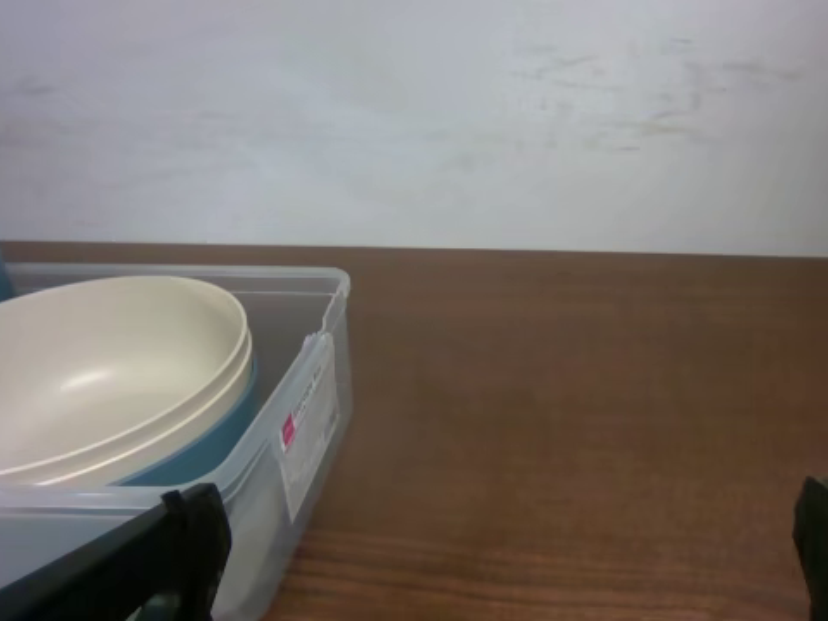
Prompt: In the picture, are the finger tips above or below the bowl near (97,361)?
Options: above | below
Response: below

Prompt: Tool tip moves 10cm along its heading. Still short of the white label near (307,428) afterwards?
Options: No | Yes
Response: Yes

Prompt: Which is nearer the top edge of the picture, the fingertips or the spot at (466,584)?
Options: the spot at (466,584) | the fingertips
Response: the fingertips

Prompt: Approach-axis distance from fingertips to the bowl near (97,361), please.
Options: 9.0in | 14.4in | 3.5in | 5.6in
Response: 9.0in

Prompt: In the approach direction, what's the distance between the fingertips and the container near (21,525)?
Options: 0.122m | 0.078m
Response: 0.078m

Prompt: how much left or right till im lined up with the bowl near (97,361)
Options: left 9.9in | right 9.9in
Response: left 9.9in

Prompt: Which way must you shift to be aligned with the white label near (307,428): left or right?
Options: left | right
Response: left

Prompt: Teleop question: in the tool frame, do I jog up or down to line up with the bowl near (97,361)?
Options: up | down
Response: down

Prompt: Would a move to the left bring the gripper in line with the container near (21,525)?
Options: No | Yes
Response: Yes

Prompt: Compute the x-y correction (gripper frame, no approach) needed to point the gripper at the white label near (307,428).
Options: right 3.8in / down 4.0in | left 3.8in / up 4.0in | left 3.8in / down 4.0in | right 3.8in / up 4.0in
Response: left 3.8in / down 4.0in

